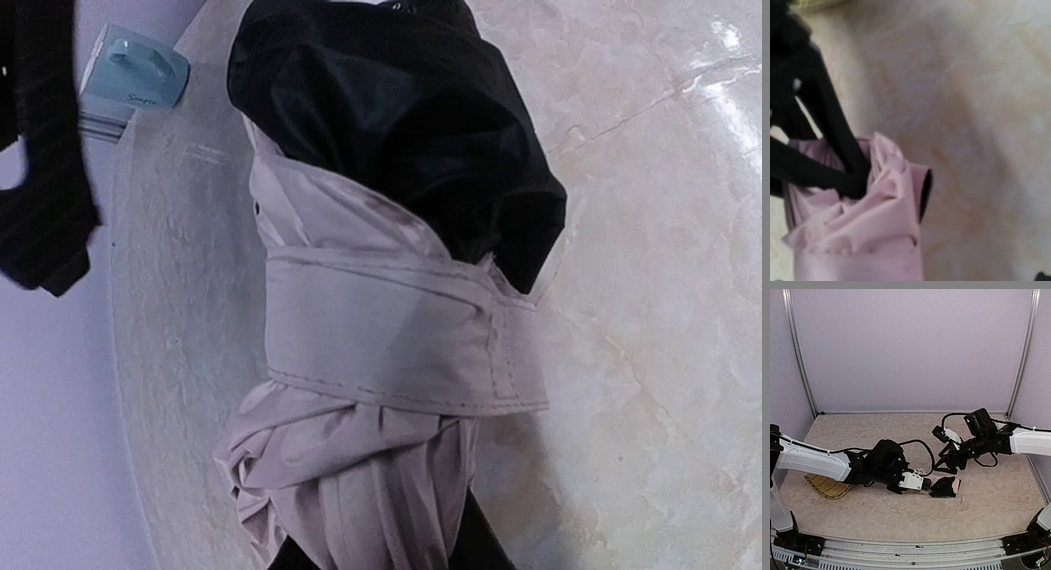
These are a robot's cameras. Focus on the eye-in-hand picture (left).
Which is farther out, pixel 693,279 or pixel 262,119?
=> pixel 693,279
Find which of the strap at 393,338 and pixel 115,430 lies farther from the camera.
=> pixel 115,430
I'd like the distance from the camera to pixel 141,524. [inches] Round it.
=> 17
Which is closer: pixel 189,460, pixel 297,550?
=> pixel 297,550
How far back from the lens is pixel 412,168 in inches? Round it.
=> 3
How much distance lies between pixel 693,279 and the strap at 393,338, point to point in inches? Round it.
=> 4
